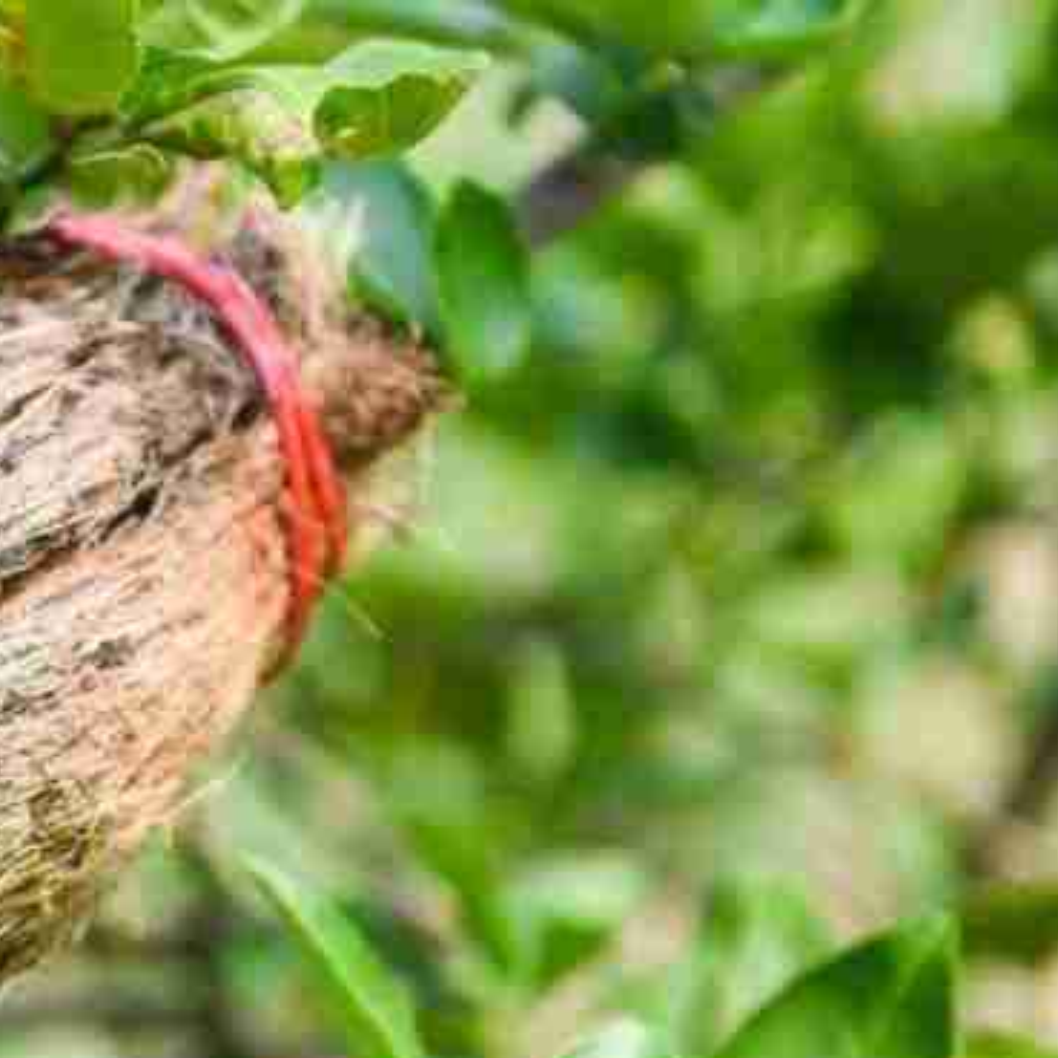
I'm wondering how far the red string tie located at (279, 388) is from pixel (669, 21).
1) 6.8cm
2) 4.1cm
1
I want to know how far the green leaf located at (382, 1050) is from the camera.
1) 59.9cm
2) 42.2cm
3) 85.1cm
2
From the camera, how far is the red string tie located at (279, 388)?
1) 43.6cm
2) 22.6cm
1
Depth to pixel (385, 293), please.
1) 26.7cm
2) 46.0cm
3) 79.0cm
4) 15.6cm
2
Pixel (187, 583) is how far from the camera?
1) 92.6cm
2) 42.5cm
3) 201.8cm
2
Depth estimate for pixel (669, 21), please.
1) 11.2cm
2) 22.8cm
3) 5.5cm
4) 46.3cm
4
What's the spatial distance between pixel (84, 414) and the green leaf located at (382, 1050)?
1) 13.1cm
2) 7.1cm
2
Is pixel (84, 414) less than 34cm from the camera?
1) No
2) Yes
1
